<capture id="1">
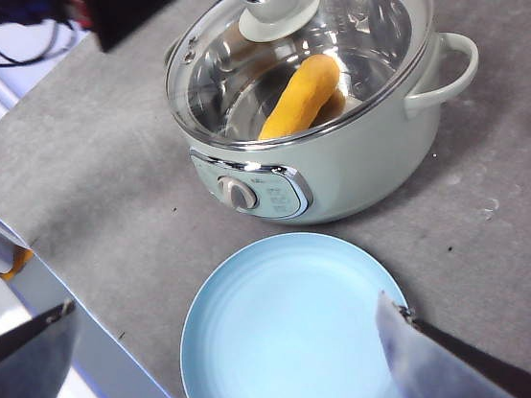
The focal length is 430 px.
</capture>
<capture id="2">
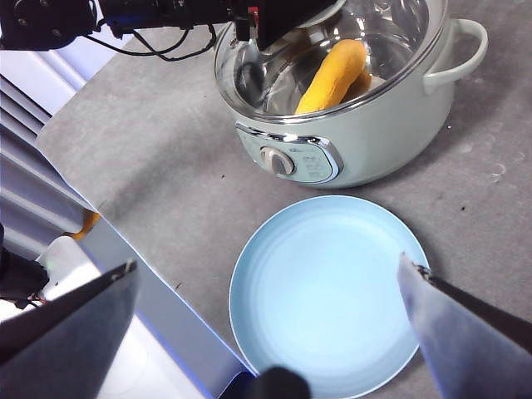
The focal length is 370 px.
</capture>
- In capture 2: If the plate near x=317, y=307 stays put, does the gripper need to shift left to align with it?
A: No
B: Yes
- A
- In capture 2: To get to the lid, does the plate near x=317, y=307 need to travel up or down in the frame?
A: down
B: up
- B
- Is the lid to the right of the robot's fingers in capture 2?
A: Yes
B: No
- B
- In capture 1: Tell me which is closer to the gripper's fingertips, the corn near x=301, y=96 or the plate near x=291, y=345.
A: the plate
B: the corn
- A
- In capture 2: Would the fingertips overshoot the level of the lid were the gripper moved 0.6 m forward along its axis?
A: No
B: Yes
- B
